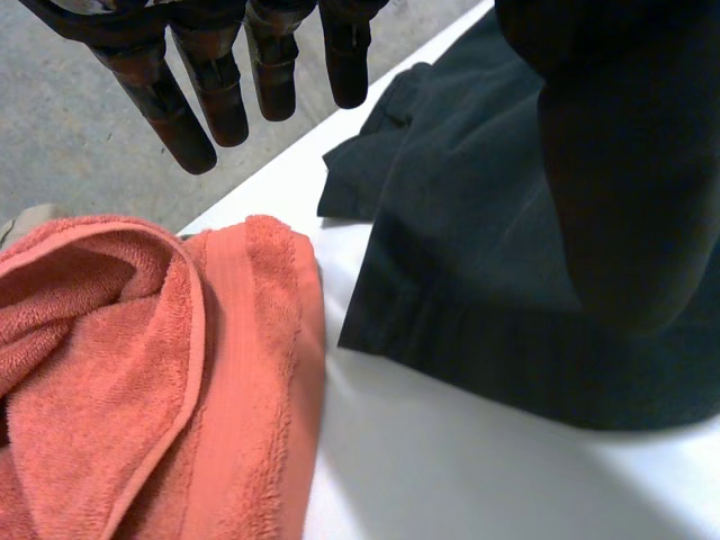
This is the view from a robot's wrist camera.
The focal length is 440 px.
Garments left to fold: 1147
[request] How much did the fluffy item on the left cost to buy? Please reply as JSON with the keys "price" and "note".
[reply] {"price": null, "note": "The photo doesn't show what it cost, so I can't tell."}
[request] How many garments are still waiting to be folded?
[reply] There are 1147 garments left to fold.
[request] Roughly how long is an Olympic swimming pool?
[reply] An Olympic swimming pool is 50 metres long.
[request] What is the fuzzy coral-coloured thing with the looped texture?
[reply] A terry cloth towel
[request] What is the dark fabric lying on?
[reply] A white surface
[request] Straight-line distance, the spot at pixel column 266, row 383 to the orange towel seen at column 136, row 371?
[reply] About 8 centimeters
